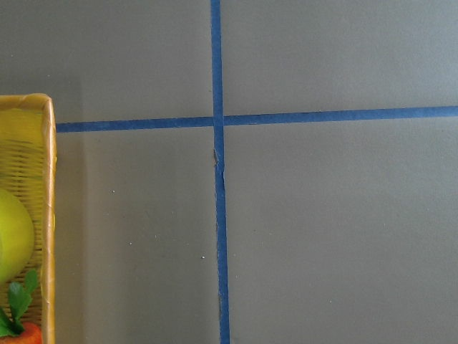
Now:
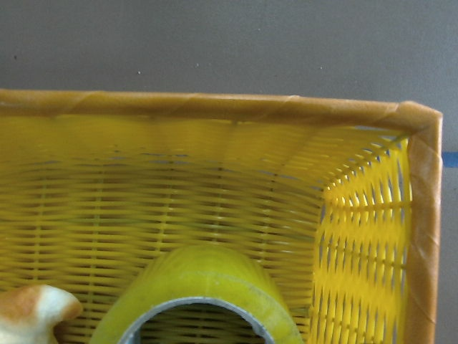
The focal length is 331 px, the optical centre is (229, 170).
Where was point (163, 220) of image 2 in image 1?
out of view
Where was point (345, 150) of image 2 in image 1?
[27, 122]
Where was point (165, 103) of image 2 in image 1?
out of view
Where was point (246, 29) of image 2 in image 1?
[5, 56]
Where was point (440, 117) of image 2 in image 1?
[49, 100]
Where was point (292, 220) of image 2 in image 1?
[31, 167]
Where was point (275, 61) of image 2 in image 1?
[22, 74]
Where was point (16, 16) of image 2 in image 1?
out of view
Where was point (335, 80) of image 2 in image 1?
[57, 82]
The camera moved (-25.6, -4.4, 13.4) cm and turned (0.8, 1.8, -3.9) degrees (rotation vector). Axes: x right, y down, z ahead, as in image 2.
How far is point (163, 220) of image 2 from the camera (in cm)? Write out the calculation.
Match in image 1: out of view, so can't triangulate
Depth ≈ 20.3 cm
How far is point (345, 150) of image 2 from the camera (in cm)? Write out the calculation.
Match in image 1: (27, 122)
Lens distortion: small
With the camera's turn undone = (27, 122) rotated by (-0.8, -1.8, 3.9) degrees = (17, 112)
Disparity in x = 17 - 345 = -328 px
Pixels from centre = 17 - 229 = -212 px
Depth = (focal length × move right - pixels from centre × move ahead) / disparity = (331 × (-25.6) - (-212) × 13.4) / (-328) = (-8473.6 - (-2840.8)) / (-328) = -5632.8 / (-328) = 17.2 cm
